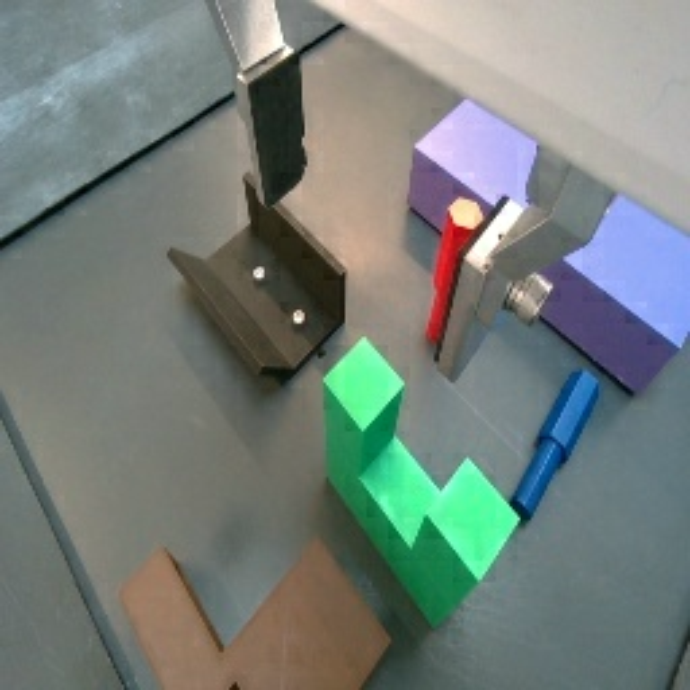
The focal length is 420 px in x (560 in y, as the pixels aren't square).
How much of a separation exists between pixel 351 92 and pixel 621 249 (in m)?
0.315

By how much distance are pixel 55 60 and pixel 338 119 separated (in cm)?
28.3

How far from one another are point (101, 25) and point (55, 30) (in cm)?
4.1

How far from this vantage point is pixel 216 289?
0.338 metres

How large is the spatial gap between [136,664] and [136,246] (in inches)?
10.37

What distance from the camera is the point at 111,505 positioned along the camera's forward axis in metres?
0.287

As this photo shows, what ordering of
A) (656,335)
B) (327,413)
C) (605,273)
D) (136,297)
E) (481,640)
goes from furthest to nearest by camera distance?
(136,297) → (605,273) → (656,335) → (481,640) → (327,413)

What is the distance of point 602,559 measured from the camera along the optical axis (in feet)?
0.892

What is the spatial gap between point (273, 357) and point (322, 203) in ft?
0.500

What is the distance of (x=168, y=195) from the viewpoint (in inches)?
16.48

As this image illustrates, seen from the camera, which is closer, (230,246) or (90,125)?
(230,246)

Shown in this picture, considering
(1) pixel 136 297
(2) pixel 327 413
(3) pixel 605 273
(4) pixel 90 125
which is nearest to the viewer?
(2) pixel 327 413

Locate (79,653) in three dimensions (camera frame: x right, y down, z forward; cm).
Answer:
(-14.5, 13.0, 23.4)

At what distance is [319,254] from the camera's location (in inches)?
12.60

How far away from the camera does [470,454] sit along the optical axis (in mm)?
303

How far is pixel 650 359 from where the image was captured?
0.296m

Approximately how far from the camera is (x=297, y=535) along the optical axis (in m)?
0.279

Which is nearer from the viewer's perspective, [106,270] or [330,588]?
[330,588]

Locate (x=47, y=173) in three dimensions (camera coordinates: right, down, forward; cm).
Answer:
(-28.0, -12.4, 40.1)

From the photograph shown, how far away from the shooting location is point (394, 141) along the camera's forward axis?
455 mm

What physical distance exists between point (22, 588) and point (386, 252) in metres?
0.320

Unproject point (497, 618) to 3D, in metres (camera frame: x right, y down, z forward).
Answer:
(0.099, 0.127, 0.257)

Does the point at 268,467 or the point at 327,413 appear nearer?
the point at 327,413
